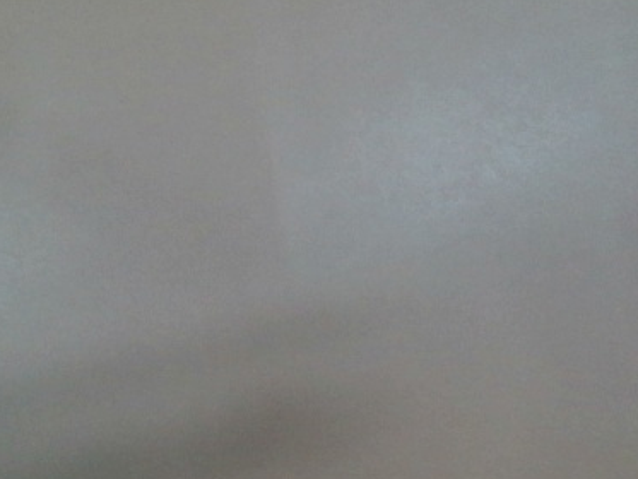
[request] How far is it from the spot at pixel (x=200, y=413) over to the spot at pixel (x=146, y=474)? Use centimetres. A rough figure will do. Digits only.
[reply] 8
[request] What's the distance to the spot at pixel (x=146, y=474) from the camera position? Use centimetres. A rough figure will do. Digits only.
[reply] 64
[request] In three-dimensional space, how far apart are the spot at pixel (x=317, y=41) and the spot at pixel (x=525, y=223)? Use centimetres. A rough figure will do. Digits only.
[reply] 26
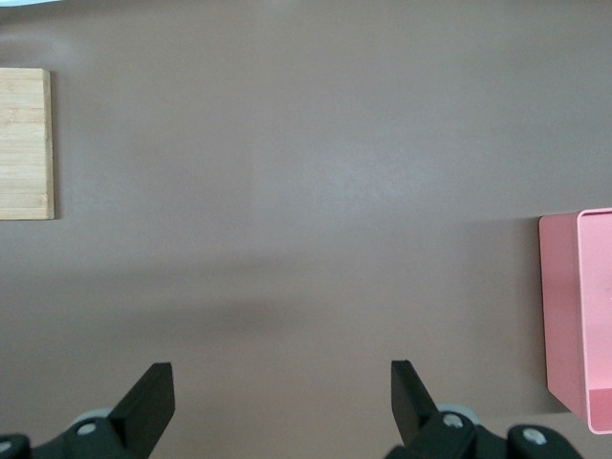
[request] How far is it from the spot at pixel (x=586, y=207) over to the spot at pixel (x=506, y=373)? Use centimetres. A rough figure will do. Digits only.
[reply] 31
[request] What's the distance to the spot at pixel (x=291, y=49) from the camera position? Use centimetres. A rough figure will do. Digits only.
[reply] 60
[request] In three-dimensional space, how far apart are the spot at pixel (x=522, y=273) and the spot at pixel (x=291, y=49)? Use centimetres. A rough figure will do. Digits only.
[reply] 53
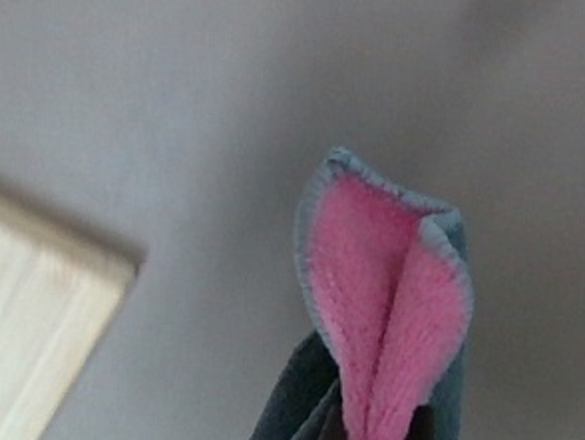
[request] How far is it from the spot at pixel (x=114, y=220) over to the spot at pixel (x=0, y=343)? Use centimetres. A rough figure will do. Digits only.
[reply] 8
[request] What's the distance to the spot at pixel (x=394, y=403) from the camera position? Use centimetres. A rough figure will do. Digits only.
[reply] 14
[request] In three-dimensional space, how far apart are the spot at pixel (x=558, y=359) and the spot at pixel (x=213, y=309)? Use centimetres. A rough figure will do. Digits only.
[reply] 17
